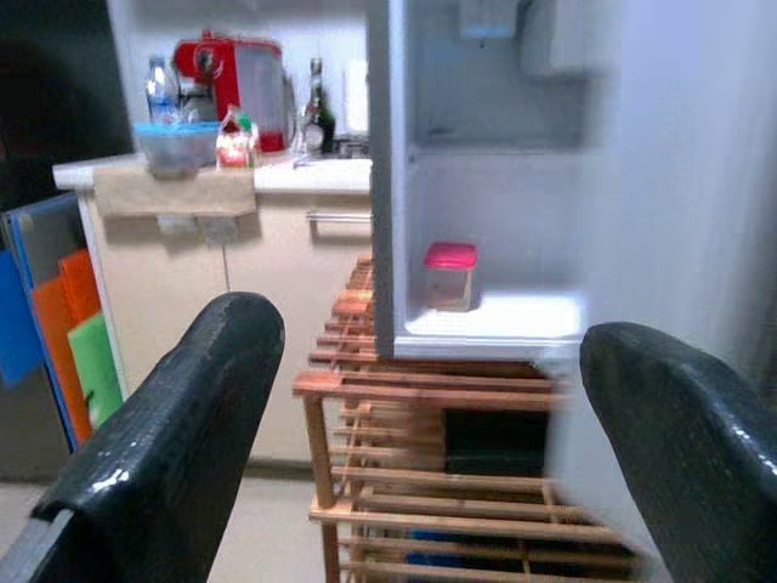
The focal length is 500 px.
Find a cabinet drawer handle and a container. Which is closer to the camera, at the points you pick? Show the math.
Cabinet drawer handle: pixel (313, 218), depth ≈ 94.5 cm
Container: pixel (452, 261), depth ≈ 59.9 cm
Comparison: 59.9 < 94.5
Closer: container
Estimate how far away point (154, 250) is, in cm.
101.0
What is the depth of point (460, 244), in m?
0.66
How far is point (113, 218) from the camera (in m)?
0.99
